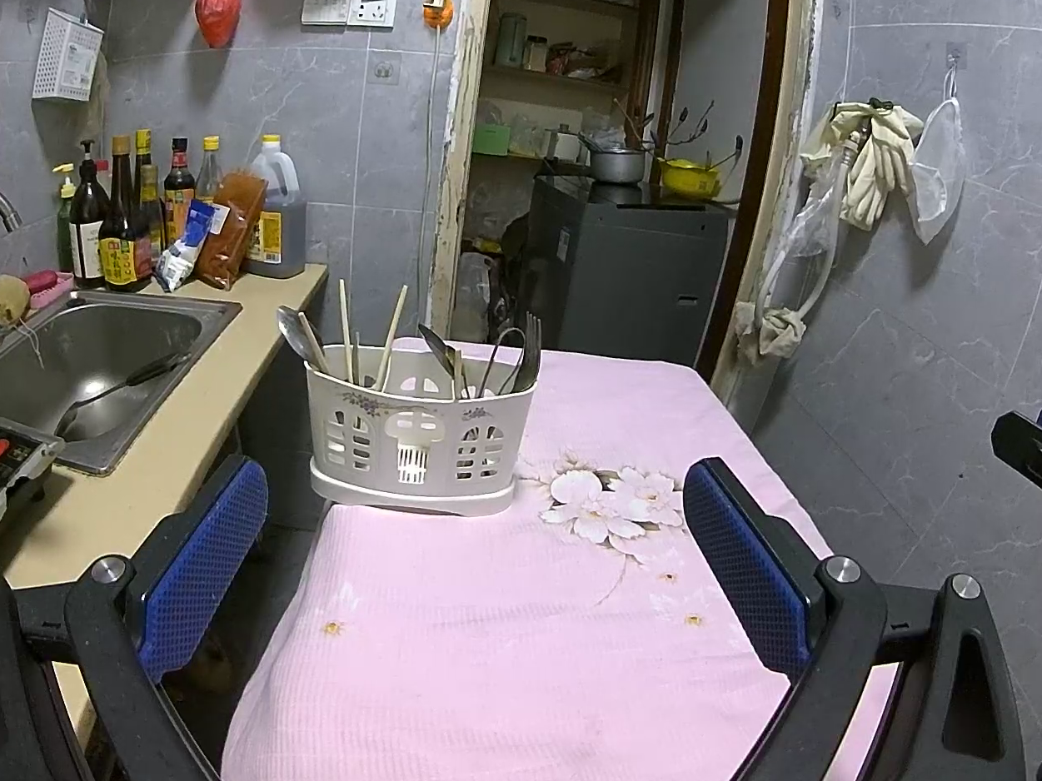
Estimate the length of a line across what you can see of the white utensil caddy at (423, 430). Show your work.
Physical span ≈ 17.4 cm
Edges: (311, 423), (520, 437)
Span in the image = sqrt((520 - 311)^2 + (437 - 423)^2) = 209 px
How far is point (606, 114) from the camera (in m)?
2.154
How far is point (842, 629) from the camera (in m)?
0.050
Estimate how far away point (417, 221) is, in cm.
95.7
